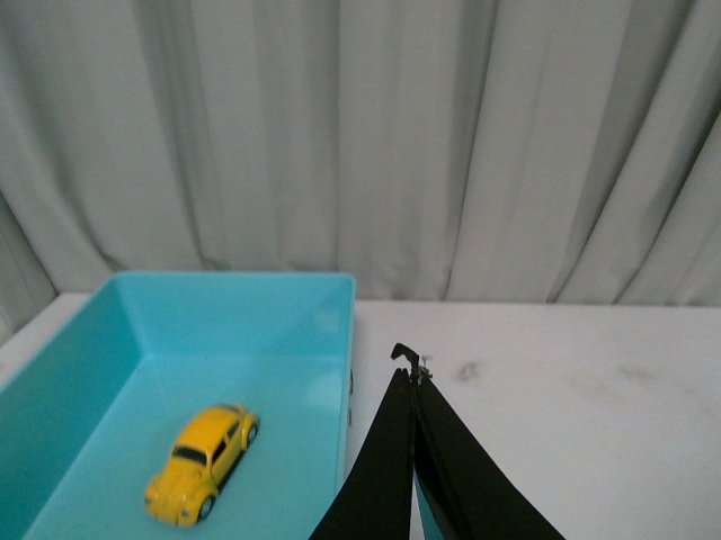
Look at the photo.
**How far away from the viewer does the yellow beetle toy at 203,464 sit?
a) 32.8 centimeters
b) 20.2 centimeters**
a) 32.8 centimeters

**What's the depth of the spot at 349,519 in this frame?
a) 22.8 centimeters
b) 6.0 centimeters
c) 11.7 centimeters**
b) 6.0 centimeters

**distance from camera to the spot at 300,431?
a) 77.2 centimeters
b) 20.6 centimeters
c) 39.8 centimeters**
c) 39.8 centimeters

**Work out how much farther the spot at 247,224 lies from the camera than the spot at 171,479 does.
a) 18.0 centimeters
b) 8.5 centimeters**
a) 18.0 centimeters

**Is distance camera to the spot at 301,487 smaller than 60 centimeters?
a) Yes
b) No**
a) Yes

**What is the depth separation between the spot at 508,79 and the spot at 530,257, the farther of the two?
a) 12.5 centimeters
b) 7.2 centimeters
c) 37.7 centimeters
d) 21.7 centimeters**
a) 12.5 centimeters

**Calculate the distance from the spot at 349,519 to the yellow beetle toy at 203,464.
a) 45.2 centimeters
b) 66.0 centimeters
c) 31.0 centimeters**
c) 31.0 centimeters

